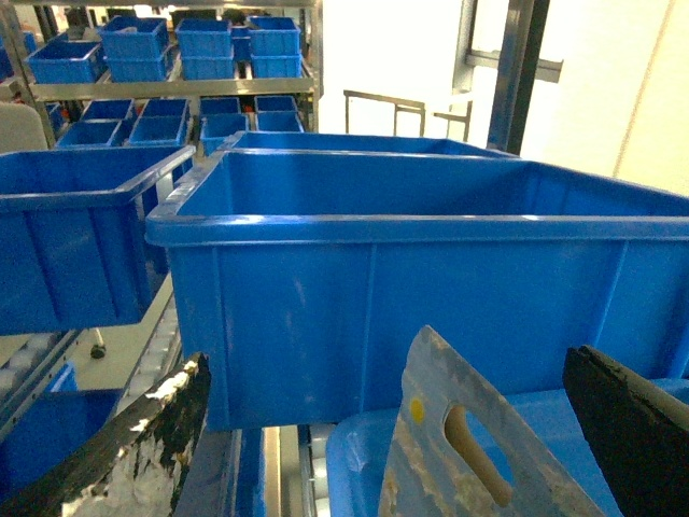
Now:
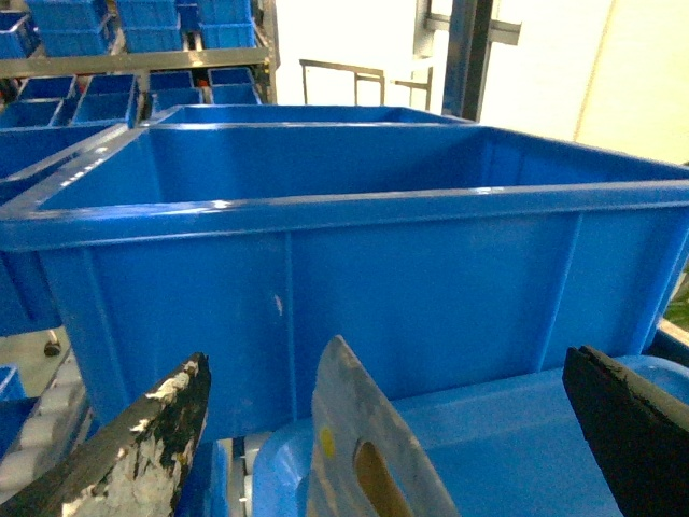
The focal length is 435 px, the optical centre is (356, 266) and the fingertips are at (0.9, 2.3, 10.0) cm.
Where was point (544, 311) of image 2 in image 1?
[588, 332]
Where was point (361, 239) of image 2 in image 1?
[430, 254]
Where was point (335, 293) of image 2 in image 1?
[405, 300]
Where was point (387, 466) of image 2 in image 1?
[475, 424]
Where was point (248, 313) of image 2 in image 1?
[332, 312]
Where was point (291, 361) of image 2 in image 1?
[364, 358]
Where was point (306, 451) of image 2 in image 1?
[370, 440]
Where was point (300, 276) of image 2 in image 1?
[378, 283]
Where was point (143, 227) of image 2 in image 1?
[262, 233]
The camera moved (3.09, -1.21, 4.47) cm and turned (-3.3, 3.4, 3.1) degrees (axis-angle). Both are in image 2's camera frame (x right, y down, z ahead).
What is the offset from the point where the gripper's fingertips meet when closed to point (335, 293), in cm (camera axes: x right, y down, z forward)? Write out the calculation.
Same point in image 1: (405, 300)
Lens distortion: small
Corrected for the turn = (405, 300) rotated by (3.3, -3.4, -3.1) degrees = (380, 273)
Disparity in x = 380 - 335 = 45 px
Pixels from centre = 380 - 356 = 24 px
Depth = (focal length × move right - pixels from centre × move ahead) / disparity = (435 × 3.09 - 24 × 4.47) / 45 = (1344.15 - 107.28) / 45 = 1236.87 / 45 = 27.5 cm
Right of the camera = (x - centre x) × depth / focal length = (335 - 356) × 27.5 / 435 = -1.3 cm
Down from the camera = (y - centre y) × depth / focal length = (293 - 266) × 27.5 / 435 = 1.7 cm
From the fingertips = (right, down, depth) - fingertips = (-1.3, 1.7, 27.5) - (0.9, 2.3, 10.0) = (-2.2, -0.6, 17.5) cm
Between the fingers? no
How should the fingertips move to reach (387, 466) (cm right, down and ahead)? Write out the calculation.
Same point in image 1: (475, 424)
Lens distortion: small
Corrected for the turn = (475, 424) rotated by (3.3, -3.4, -3.1) degrees = (453, 388)
Disparity in y = 388 - 466 = -78 px
Pixels from centre = 388 - 266 = 122 px
Depth = (focal length × move down - pixels from centre × move ahead) / disparity = (435 × (-1.21) - 122 × 4.47) / (-78) = (-526.35 - 545.34) / (-78) = -1071.69 / (-78) = 13.7 cm
Right of the camera = (x - centre x) × depth / focal length = (387 - 356) × 13.7 / 435 = 1.0 cm
Down from the camera = (y - centre y) × depth / focal length = (466 - 266) × 13.7 / 435 = 6.3 cm
From the fingertips = (right, down, depth) - fingertips = (1.0, 6.3, 13.7) - (0.9, 2.3, 10.0) = (0.1, 4.0, 3.7) cm
Between the fingers? no
